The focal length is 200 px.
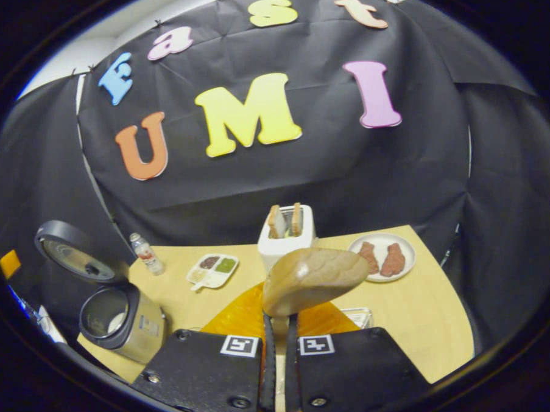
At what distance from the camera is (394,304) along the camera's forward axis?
327mm

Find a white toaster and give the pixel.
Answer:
(285,233)

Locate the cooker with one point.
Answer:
[120,321]

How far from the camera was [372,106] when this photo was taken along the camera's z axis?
557mm

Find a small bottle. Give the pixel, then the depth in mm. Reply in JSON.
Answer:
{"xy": [147, 254], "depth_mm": 554}

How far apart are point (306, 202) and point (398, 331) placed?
1.884 feet

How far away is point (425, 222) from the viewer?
69.0 centimetres

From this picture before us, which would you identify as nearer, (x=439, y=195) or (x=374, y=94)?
(x=374, y=94)

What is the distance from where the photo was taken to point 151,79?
526 millimetres

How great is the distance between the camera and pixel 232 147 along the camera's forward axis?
0.68 meters

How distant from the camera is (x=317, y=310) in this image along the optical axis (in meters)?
0.10

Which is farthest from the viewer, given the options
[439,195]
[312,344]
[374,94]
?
[439,195]

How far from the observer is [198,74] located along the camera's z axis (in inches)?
22.10

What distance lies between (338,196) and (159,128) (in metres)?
0.78

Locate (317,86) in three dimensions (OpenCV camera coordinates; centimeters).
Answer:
(15.1, -48.4, 56.6)

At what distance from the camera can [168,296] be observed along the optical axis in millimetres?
491

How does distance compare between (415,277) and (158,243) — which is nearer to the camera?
(415,277)

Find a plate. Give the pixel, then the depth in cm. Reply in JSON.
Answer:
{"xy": [403, 269], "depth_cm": 40.0}

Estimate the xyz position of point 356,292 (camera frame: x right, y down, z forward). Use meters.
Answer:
(0.197, 0.237, 0.401)

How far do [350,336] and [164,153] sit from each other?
2.774 ft

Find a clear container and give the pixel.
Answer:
[354,316]

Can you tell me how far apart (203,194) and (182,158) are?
0.615ft

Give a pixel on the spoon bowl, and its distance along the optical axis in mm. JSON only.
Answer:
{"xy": [313, 278], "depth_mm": 64}
